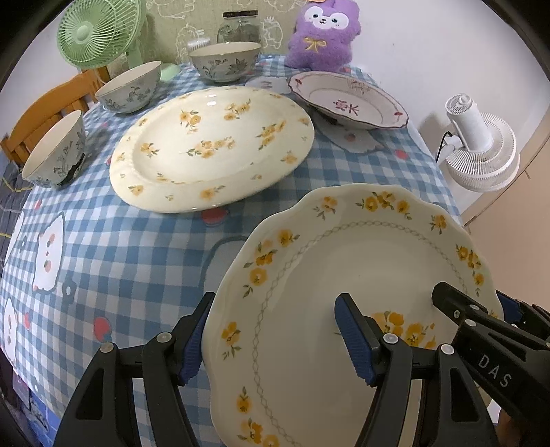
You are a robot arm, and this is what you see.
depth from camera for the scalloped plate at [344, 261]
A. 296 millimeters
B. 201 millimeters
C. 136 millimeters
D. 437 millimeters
C. 136 millimeters
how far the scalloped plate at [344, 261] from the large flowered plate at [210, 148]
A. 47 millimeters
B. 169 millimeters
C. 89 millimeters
B. 169 millimeters
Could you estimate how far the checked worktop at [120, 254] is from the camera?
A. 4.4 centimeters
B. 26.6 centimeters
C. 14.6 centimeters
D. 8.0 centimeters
C. 14.6 centimeters
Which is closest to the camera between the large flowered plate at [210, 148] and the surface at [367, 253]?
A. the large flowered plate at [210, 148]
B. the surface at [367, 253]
B. the surface at [367, 253]
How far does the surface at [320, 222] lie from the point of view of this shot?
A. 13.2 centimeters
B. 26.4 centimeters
A. 13.2 centimeters
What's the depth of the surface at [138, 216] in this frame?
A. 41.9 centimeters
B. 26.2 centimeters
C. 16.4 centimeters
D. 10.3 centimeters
C. 16.4 centimeters
